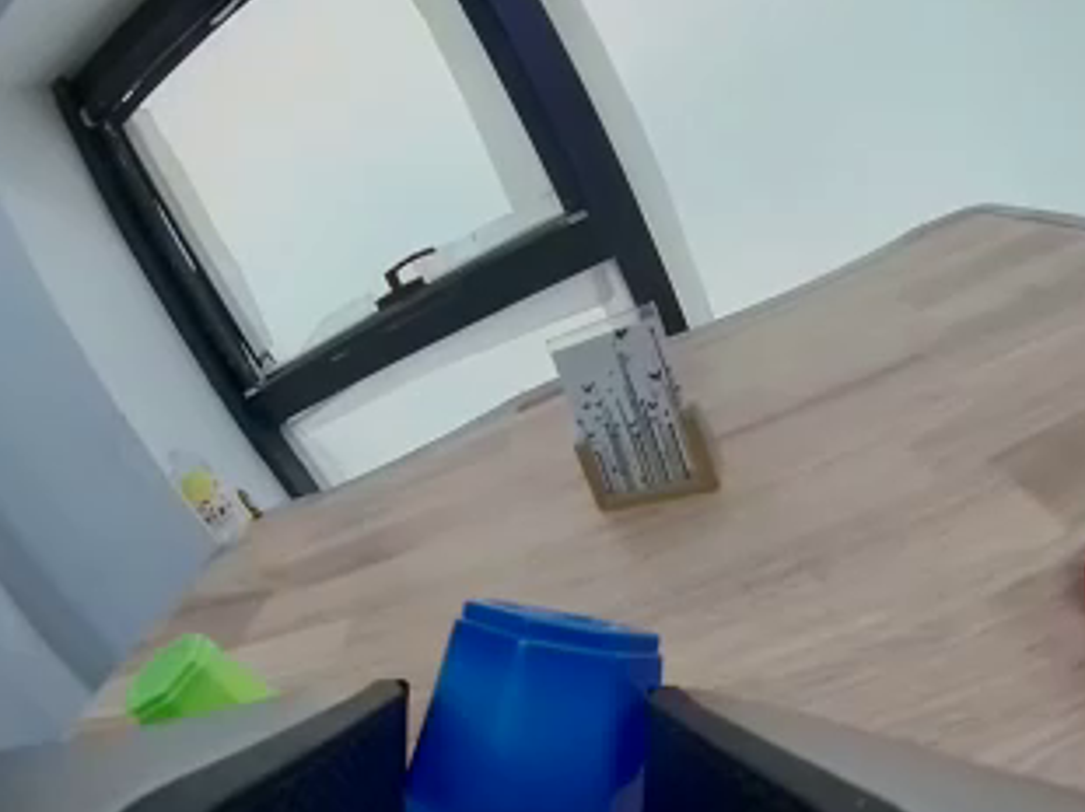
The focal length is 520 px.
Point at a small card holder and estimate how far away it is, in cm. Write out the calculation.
Position in the image: (635, 418)
Opposite edges: (576, 437), (680, 395)
Span in the image = sqrt((680 - 576)**2 + (437 - 395)**2) = 112 px
True span ~ 8.7 cm
Depth = focal length * true span / span in the image = 520 * 8.7 / 112 = 40.4 cm
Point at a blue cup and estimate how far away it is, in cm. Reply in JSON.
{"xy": [519, 789], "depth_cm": 8.5}
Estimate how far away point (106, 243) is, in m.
0.899
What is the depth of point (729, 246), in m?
0.937
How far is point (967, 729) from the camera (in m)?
0.156
